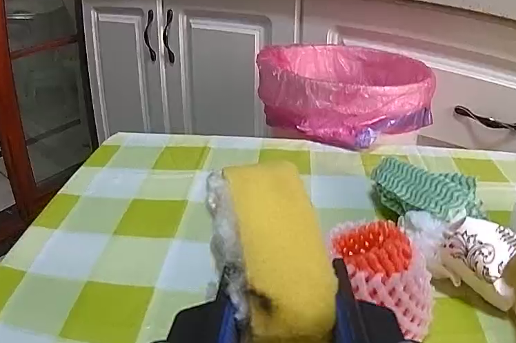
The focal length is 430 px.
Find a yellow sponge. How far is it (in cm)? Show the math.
Location: (285, 258)
Edges: (246, 278), (331, 264)
Apparent size = √((331 - 246)² + (278 - 264)²) = 86 px
Real size ≈ 2.2 cm
Depth = focal length × real size / apparent size = 430 × 2.2 / 86 = 11.0 cm
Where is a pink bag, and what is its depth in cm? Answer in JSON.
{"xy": [343, 96], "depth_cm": 48.6}
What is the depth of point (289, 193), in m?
0.125
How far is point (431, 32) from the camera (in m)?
0.634
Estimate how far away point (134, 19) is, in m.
1.000
